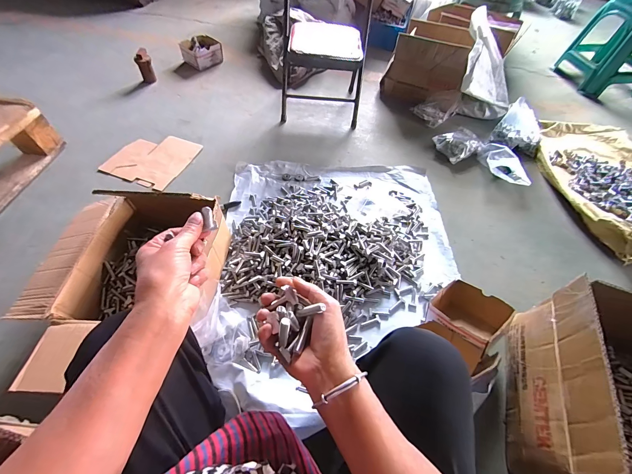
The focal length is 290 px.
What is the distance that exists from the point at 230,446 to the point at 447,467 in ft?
0.699

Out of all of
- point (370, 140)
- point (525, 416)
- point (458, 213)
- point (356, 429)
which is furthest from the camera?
point (370, 140)

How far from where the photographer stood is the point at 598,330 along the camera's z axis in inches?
19.05

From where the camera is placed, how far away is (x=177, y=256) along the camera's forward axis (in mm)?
288

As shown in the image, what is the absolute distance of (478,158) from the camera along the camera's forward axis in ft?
3.790

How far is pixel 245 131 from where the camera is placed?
3.928 feet

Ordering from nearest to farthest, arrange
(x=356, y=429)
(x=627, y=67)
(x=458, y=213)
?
(x=356, y=429)
(x=458, y=213)
(x=627, y=67)

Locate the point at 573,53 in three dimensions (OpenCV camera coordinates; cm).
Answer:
(138.0, -98.3, 154.8)

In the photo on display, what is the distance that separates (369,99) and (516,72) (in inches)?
36.81

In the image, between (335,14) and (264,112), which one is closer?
(264,112)

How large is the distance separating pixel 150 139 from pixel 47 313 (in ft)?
2.601

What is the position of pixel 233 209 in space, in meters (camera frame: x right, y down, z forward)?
(-0.271, -0.092, 0.951)

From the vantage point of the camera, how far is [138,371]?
0.800ft

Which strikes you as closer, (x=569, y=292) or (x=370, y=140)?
(x=569, y=292)

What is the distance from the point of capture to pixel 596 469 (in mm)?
420

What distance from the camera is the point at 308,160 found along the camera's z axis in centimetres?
112.5

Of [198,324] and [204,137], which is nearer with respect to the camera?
[198,324]

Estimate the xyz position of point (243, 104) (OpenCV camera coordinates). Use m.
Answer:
(-0.326, -0.598, 1.305)

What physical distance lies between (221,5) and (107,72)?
1.111 m

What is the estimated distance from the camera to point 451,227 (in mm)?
958

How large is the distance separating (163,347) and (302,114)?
122.9cm

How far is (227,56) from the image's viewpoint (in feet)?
5.060

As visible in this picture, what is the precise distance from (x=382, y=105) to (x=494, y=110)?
19.71 inches
